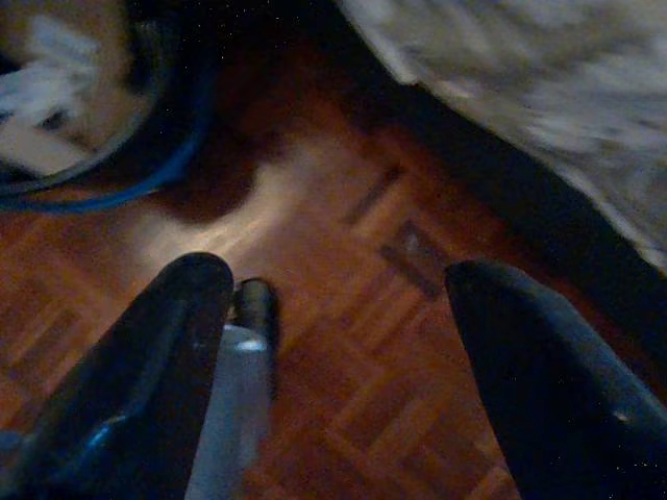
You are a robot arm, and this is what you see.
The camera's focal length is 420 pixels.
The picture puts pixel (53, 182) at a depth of 388 mm.
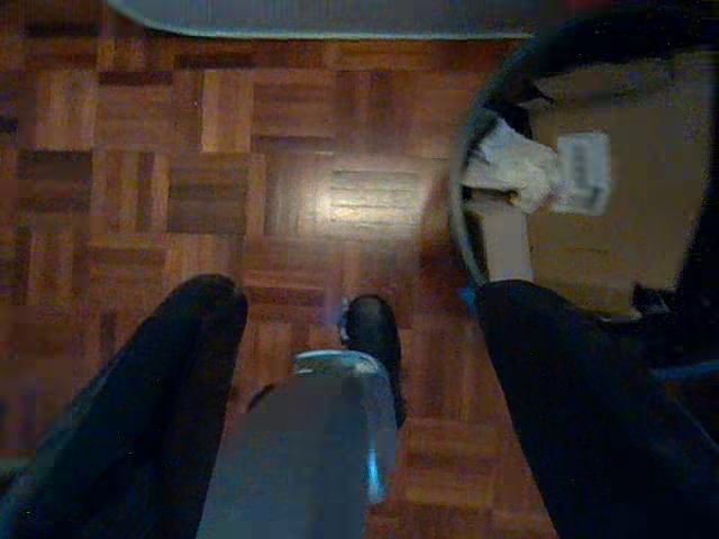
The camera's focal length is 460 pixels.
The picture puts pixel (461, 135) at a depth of 404 mm.
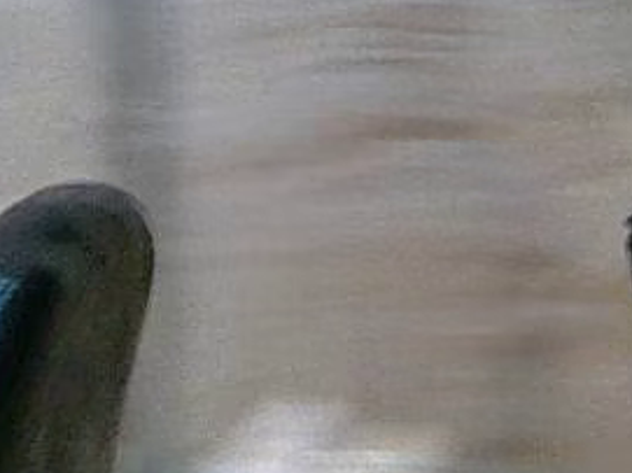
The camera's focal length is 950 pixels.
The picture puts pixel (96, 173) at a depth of 354 mm.
